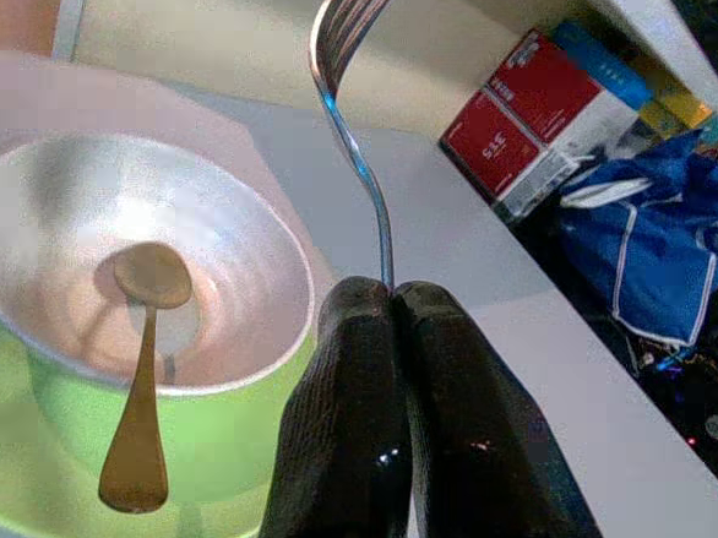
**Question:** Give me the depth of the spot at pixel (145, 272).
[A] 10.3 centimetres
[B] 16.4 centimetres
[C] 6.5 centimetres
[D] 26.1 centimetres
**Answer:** [D] 26.1 centimetres

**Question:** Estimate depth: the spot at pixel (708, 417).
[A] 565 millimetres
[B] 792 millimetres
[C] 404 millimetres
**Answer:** [B] 792 millimetres

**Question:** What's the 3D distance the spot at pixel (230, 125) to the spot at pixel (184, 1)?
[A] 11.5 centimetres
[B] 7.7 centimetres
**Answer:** [A] 11.5 centimetres

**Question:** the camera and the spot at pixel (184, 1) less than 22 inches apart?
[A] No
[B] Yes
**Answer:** [B] Yes

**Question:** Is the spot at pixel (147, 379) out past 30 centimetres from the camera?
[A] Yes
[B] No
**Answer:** [B] No

